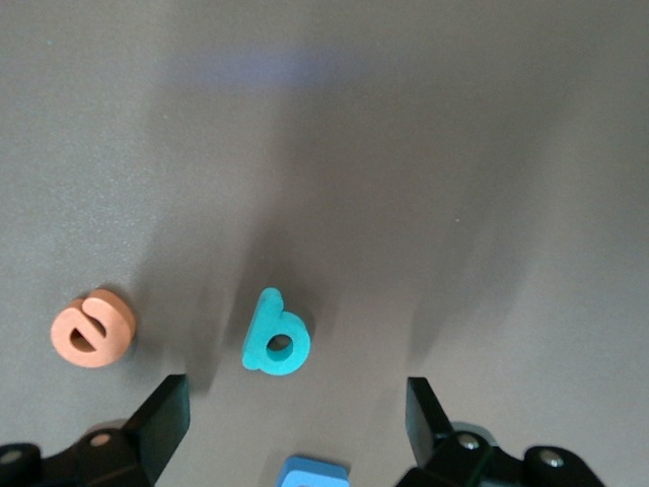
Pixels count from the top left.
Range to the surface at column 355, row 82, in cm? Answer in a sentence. Seen from the camera, the surface at column 355, row 82 lies at a depth of 14.1 centimetres.
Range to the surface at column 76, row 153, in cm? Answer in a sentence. Seen from the camera, the surface at column 76, row 153 lies at a depth of 13.0 centimetres.
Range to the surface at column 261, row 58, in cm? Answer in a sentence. Seen from the camera, the surface at column 261, row 58 lies at a depth of 13.3 centimetres.
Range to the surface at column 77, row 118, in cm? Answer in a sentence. Seen from the camera, the surface at column 77, row 118 lies at a depth of 12.8 centimetres.
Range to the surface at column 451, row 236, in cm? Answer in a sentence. Seen from the camera, the surface at column 451, row 236 lies at a depth of 16.4 centimetres.
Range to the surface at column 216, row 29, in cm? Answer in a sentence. Seen from the camera, the surface at column 216, row 29 lies at a depth of 12.9 centimetres.
